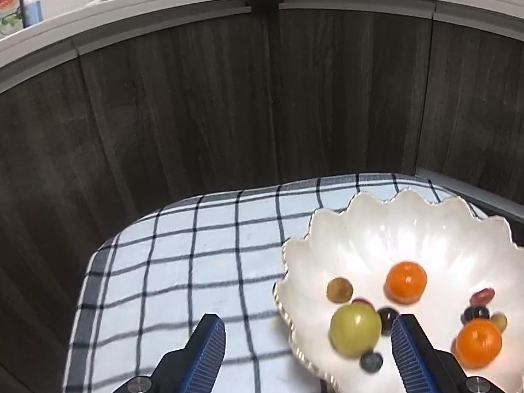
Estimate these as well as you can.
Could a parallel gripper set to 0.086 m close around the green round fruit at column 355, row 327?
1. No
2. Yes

2.

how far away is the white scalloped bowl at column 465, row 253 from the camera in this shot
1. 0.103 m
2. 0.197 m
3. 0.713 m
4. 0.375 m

4.

